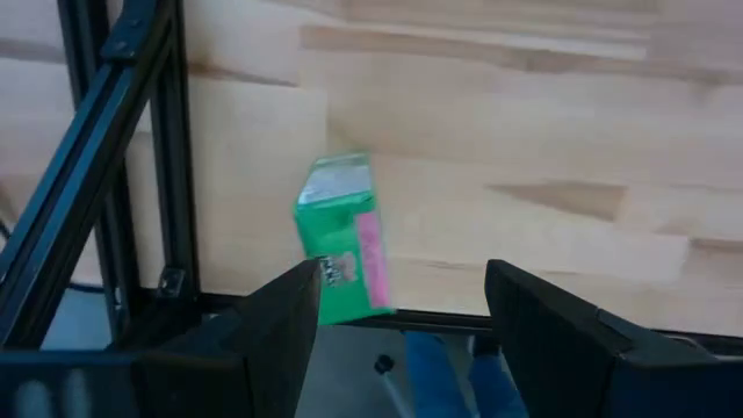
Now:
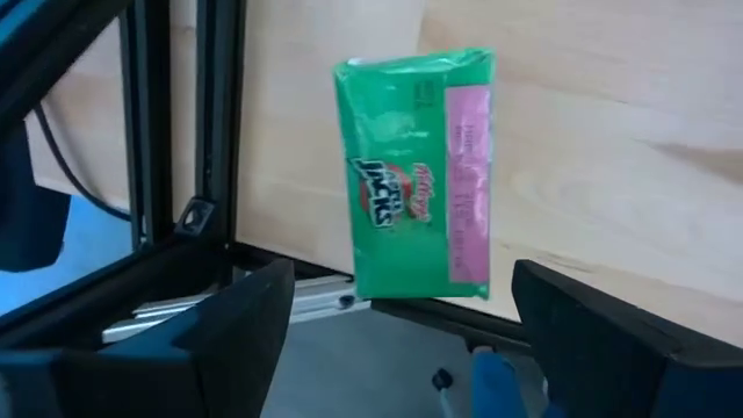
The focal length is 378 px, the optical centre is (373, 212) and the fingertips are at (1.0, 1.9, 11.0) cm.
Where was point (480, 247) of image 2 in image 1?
[383, 287]
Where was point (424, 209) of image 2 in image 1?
[352, 274]
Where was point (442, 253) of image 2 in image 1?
[365, 294]
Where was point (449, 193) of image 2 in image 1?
[364, 264]
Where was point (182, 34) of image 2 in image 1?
[138, 137]
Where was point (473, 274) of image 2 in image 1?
[382, 302]
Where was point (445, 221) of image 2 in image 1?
[363, 278]
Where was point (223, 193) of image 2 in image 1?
[188, 259]
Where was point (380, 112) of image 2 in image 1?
[323, 233]
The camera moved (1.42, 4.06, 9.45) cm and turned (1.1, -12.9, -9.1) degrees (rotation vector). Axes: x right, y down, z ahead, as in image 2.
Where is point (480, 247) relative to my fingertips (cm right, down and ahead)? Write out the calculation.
Match in image 1: (383, 287)
Lens distortion: small
Without the rotation = (383, 287) rotated by (-1.1, 12.9, 9.1) degrees = (457, 304)
Disparity in y = 304 - 247 = 57 px
Pixels from centre = 304 - 212 = 92 px
Depth = (focal length * move down - pixels from centre * move ahead) / disparity = (378 * 4.06 - 92 * 9.45) / 57 = (1534.68 - 869.4) / 57 = 665.28 / 57 = 11.7 cm
Right of the camera = (x - centre x) * depth / focal length = (480 - 373) * 11.7 / 378 = 3.3 cm
Down from the camera = (y - centre y) * depth / focal length = (247 - 212) * 11.7 / 378 = 1.1 cm
Offset = (right, down, depth) - fingertips = (3.3, 1.1, 11.7) - (1.0, 1.9, 11.0) = (2.3, -0.8, 0.7) cm
Between the fingers? maybe
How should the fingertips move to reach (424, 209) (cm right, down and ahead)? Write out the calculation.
Match in image 1: (352, 274)
Lens distortion: small
Without the rotation = (352, 274) rotated by (-1.1, 12.9, 9.1) degrees = (427, 285)
Disparity in y = 285 - 209 = 76 px
Pixels from centre = 285 - 212 = 73 px
Depth = (focal length * move down - pixels from centre * move ahead) / disparity = (378 * 4.06 - 73 * 9.45) / 76 = (1534.68 - 689.85) / 76 = 844.83 / 76 = 11.1 cm
Right of the camera = (x - centre x) * depth / focal length = (424 - 373) * 11.1 / 378 = 1.5 cm
Down from the camera = (y - centre y) * depth / focal length = (209 - 212) * 11.1 / 378 = -0.1 cm
Offset = (right, down, depth) - fingertips = (1.5, -0.1, 11.1) - (1.0, 1.9, 11.0) = (0.5, -2.0, 0.1) cm
Between the fingers? no
